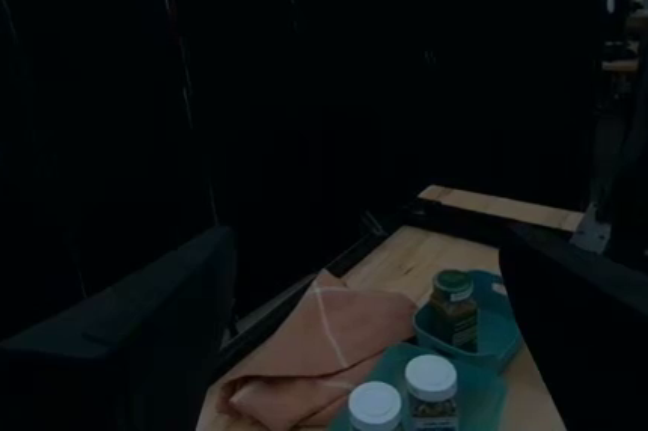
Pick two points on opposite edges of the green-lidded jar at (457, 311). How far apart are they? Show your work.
Physical size ≈ 4.8 cm
Edges: (434, 311), (476, 311)
Size in the image = 476 − 434 = 42 px
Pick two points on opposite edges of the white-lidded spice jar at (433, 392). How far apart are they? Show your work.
Physical size ≈ 4.0 cm
Edges: (409, 393), (456, 392)
Size in the image = √((456 − 409)² + (393 − 392)²) = 47 px
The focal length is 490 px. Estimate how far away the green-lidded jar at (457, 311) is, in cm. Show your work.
Depth = focal length × physical size / size in the image = 490 × 4.8 / 42 = 56.0 cm
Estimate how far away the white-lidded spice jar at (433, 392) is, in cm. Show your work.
Depth = focal length × physical size / size in the image = 490 × 4.0 / 47 = 41.7 cm
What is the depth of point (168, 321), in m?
0.072
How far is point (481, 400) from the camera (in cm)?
48.3
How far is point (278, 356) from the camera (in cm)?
59.2
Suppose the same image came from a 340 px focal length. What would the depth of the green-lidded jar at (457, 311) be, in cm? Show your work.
Depth = focal length × physical size / size in the image = 340 × 4.8 / 42 = 38.9 cm
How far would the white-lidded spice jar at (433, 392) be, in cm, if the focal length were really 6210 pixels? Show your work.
Depth = focal length × physical size / size in the image = 6210 × 4.0 / 47 = 528.5 cm
